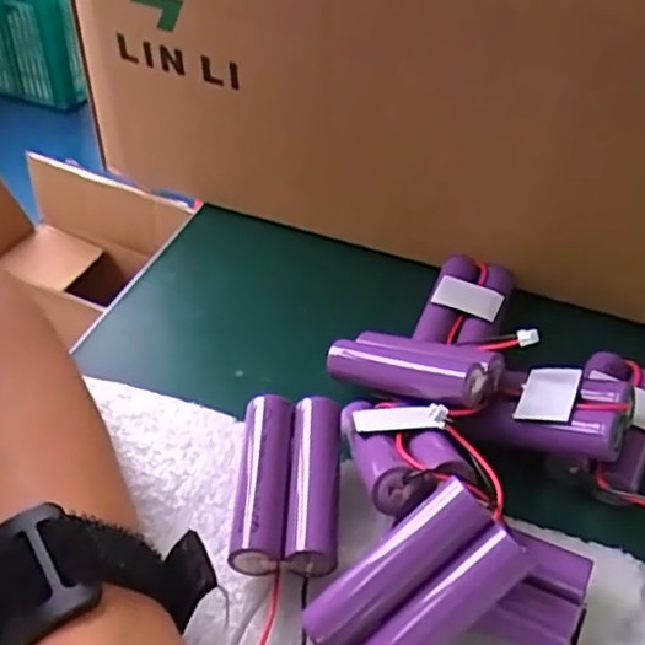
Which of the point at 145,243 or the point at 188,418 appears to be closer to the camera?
the point at 188,418

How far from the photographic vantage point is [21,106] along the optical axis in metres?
1.832

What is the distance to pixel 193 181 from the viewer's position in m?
0.426

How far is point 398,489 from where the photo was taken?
25.7 cm

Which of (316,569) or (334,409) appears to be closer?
(316,569)

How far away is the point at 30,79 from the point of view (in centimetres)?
181.7

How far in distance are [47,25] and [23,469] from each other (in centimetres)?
171.3

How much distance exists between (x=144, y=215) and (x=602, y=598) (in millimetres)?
838

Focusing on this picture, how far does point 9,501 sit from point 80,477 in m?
0.024

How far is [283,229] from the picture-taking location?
0.425m

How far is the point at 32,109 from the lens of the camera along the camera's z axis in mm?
1837

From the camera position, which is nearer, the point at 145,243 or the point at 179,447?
the point at 179,447

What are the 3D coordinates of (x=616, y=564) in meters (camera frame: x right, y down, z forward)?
(0.105, 0.087, 0.272)

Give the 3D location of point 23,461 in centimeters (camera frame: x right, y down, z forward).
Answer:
(-8.9, 4.2, 23.2)

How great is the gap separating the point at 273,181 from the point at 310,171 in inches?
0.93

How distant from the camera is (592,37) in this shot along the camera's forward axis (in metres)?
0.316

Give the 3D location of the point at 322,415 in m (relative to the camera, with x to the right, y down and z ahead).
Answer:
(0.000, 0.036, 0.296)

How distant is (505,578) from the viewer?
0.232m

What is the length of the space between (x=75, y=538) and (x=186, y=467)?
0.308 feet

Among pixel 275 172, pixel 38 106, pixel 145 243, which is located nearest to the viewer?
pixel 275 172

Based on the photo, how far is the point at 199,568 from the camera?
0.738 feet

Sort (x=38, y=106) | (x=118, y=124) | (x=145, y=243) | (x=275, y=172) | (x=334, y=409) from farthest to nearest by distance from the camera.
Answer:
1. (x=38, y=106)
2. (x=145, y=243)
3. (x=275, y=172)
4. (x=118, y=124)
5. (x=334, y=409)

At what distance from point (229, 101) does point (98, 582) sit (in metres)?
0.251
